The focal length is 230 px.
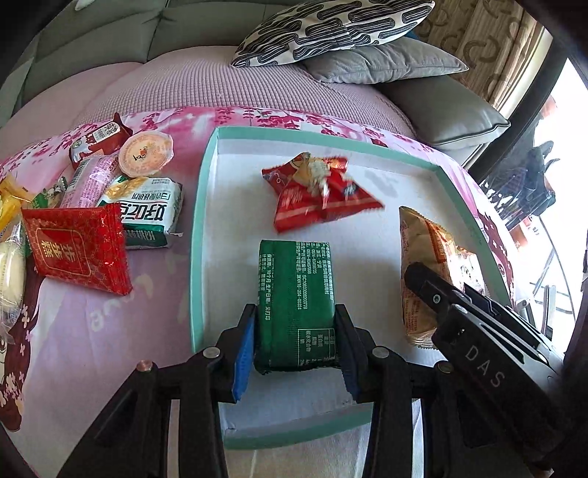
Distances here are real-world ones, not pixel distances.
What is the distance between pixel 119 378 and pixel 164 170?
172mm

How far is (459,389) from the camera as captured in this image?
0.166ft

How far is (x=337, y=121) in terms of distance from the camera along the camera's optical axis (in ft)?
0.93

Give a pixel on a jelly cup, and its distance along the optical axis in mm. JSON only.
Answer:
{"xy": [146, 152], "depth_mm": 141}

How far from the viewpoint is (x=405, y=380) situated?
61 millimetres

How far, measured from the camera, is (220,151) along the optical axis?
0.19 meters

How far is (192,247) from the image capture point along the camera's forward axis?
113mm

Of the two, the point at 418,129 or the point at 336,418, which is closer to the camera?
the point at 336,418

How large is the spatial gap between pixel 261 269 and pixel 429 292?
9.7 centimetres

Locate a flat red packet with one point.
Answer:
(76, 250)

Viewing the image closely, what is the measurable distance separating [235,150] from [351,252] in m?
0.14

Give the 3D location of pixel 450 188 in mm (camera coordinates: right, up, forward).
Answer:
(213, 89, 243)

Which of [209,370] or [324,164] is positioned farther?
[324,164]

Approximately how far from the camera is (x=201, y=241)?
12.6 cm

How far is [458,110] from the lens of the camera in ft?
1.09

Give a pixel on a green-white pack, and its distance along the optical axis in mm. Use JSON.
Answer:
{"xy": [146, 213], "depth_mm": 121}

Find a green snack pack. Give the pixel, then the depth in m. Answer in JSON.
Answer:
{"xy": [296, 305], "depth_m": 0.110}

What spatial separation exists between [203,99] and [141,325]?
12.65 inches

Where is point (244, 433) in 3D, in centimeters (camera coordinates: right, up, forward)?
(-2.6, -9.8, 9.2)

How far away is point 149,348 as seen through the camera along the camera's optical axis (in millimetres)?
106

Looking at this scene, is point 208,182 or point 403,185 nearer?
point 208,182
